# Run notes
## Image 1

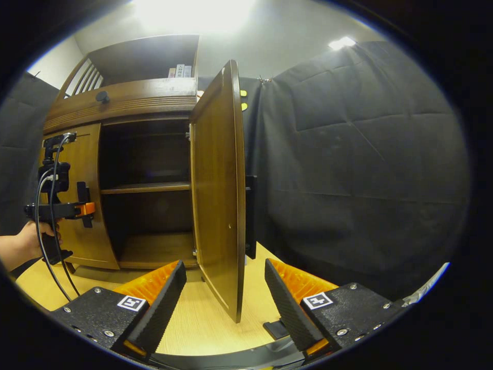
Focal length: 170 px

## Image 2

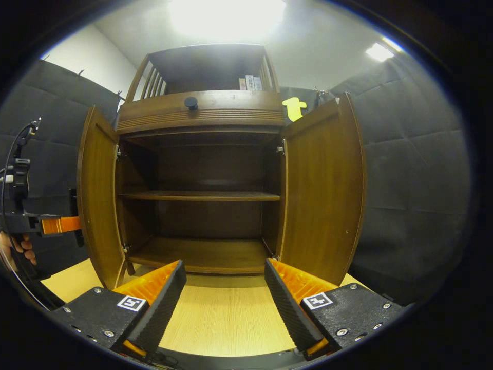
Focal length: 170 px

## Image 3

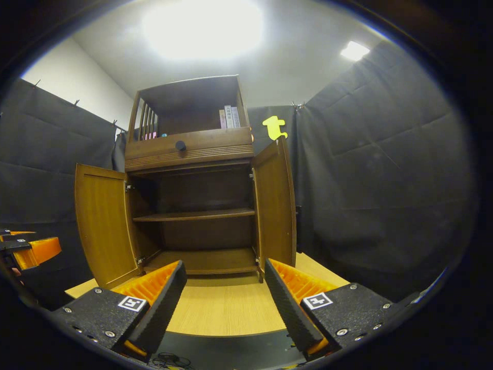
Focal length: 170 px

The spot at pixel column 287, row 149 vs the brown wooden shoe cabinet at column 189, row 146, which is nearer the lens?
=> spot at pixel column 287, row 149
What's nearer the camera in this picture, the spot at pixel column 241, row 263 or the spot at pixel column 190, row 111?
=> spot at pixel column 241, row 263
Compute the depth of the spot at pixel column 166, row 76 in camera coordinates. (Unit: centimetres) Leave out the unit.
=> 145.6
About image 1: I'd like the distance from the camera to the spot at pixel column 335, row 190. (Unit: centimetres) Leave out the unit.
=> 68.3
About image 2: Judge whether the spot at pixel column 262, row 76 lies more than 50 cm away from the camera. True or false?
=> True.
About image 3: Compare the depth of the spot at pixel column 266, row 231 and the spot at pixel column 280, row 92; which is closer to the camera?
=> spot at pixel column 266, row 231
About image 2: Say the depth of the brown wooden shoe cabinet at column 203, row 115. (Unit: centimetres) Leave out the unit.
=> 43.8
